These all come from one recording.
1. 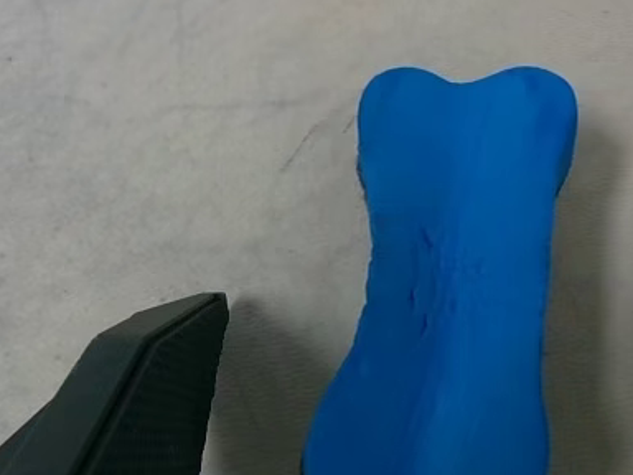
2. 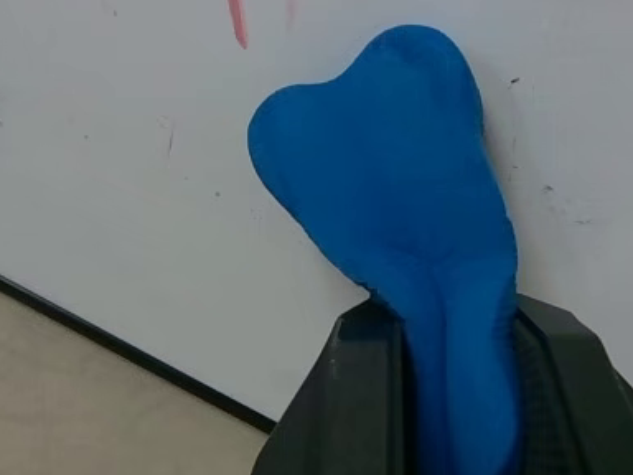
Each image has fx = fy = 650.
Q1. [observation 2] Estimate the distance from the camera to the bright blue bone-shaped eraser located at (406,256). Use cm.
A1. Close to 9.2 centimeters.

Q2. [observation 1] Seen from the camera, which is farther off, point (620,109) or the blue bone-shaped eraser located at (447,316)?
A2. Point (620,109) sits farther back.

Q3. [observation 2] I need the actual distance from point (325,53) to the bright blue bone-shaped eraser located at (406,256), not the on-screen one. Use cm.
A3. Estimated: 3.7 centimeters.

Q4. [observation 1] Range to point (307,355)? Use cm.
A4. Its depth is about 11.0 centimeters.

